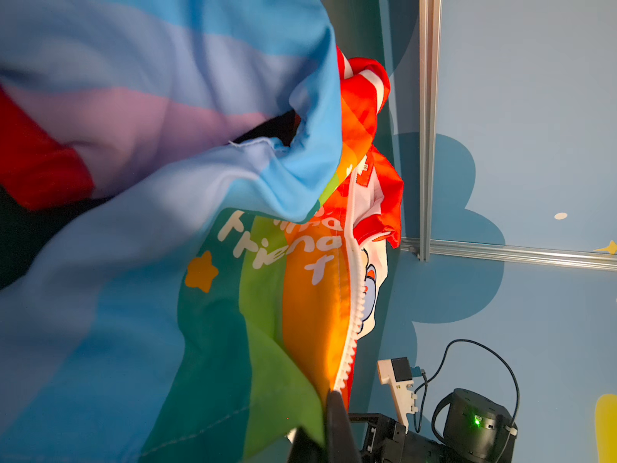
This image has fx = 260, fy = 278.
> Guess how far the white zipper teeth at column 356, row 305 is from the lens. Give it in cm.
10.6
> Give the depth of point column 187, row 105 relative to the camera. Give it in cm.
13.8
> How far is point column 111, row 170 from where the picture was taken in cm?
10.3
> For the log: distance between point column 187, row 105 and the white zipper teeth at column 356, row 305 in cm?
12.3
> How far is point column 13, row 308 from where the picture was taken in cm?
8.5
